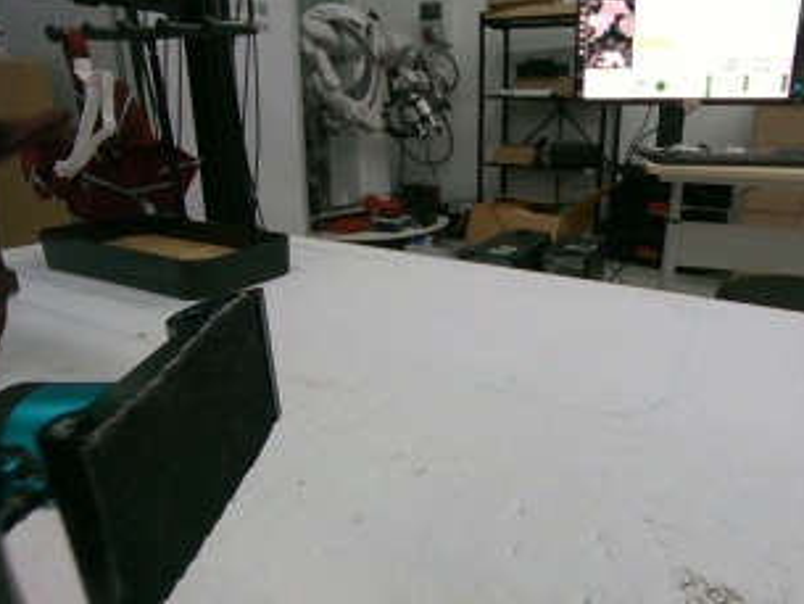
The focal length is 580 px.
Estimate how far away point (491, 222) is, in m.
2.825
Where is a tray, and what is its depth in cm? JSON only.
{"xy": [180, 267], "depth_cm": 39.5}
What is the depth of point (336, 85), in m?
2.761
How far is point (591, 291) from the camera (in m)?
0.439
